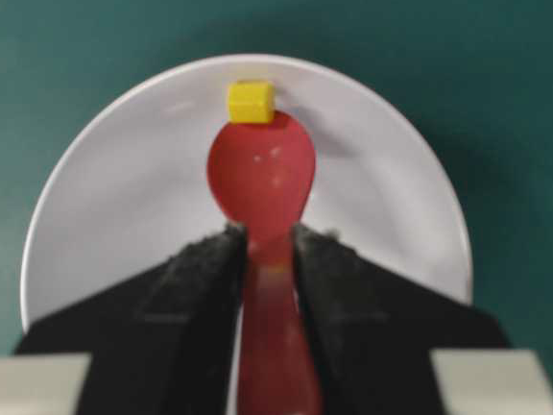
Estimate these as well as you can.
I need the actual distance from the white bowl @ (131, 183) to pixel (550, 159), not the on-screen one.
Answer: It comes to 0.177 m.
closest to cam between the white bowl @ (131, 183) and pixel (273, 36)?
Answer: The white bowl @ (131, 183), by the look of it.
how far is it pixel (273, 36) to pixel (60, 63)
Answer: About 0.109 m apart.
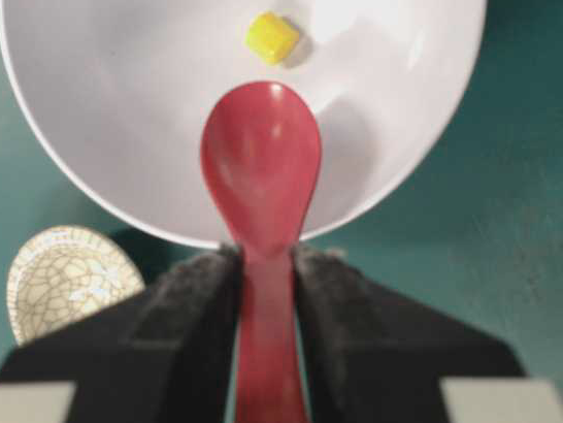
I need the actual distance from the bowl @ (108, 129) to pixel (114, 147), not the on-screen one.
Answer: It comes to 0.007 m.
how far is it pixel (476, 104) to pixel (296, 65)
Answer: About 0.072 m apart.
